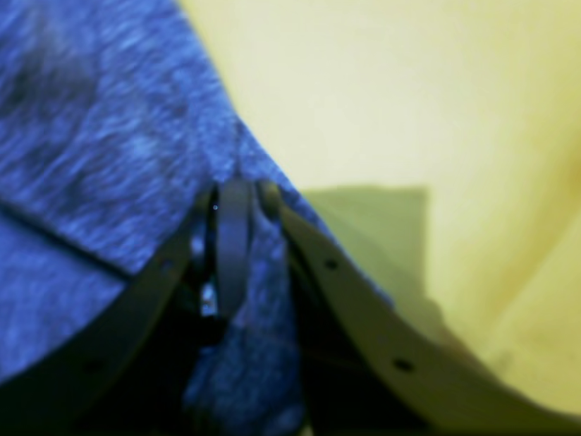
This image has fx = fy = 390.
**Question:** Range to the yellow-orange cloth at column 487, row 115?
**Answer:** about 10.6 centimeters

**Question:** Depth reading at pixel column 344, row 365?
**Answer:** about 6.8 centimeters

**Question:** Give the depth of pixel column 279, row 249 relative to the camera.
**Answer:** about 9.8 centimeters

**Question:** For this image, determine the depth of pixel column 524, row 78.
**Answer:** about 10.3 centimeters

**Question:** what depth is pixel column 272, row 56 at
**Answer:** about 11.8 centimeters

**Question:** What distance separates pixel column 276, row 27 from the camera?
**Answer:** about 11.6 centimeters

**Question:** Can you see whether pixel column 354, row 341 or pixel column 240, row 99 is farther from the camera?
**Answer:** pixel column 240, row 99

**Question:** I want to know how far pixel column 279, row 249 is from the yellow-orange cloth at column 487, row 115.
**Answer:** about 6.6 centimeters

